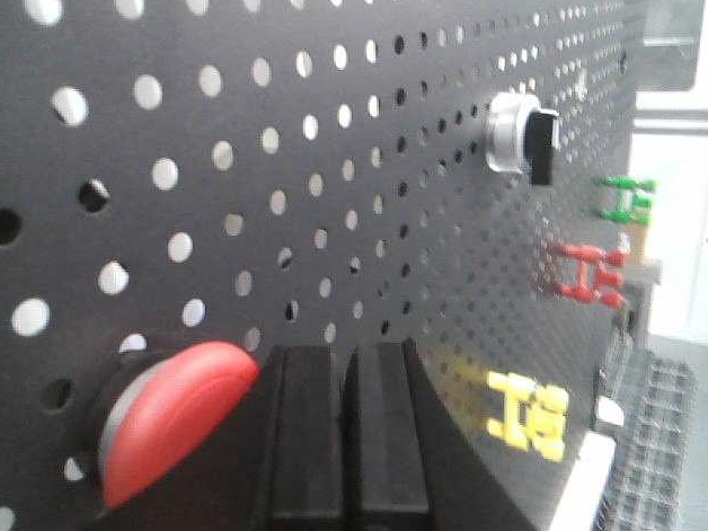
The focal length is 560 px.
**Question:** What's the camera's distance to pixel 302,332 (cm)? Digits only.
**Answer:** 16.5

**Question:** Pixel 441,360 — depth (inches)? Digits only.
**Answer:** 10.4

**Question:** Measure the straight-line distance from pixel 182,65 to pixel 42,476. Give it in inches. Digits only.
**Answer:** 3.4

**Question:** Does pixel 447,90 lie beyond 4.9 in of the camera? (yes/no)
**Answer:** Yes.

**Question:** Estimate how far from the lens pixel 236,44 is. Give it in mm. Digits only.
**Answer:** 124

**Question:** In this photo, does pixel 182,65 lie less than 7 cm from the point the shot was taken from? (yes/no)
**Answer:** No.

